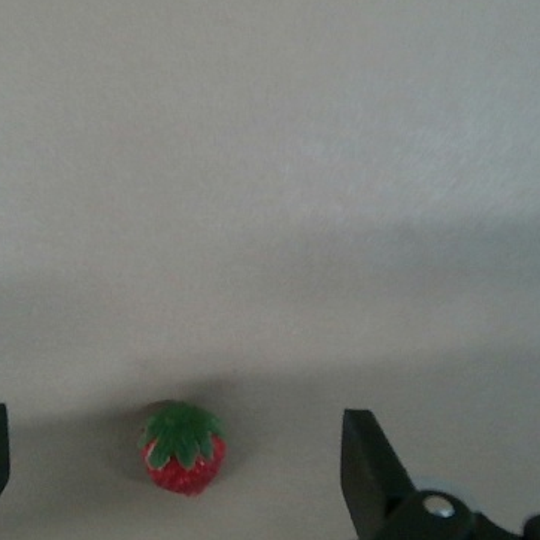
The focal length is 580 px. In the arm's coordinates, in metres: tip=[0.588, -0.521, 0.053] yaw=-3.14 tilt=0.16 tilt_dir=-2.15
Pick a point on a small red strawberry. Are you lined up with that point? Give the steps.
Small red strawberry: pixel (182, 445)
Spot straight below the gripper: (172, 393)
Gap right in the picture ~ 0.004 m
Gap up in the picture ~ -0.013 m
Picture right, in the arm's axes = (cos(yaw), sin(yaw)) = (cos(-3.14), sin(-3.14)) = (-1.000, -0.002)
Picture up, in the arm's axes = (-sin(yaw), cos(yaw)) = (0.002, -1.000)
Move = gap right * picture right + gap up * picture up = 0.004 * (-1.000, -0.002) + (-0.013) * (0.002, -1.000) = (-0.004, 0.013) m
Target = tip + move = (0.588, -0.521) + (-0.004, 0.013) = (0.584, -0.508) m
Distance to move = sqrt((-0.004)**2 + 0.013**2) = 0.014 m
Lined up (within 0.02 m)? 0.014 < 0.02, so yes
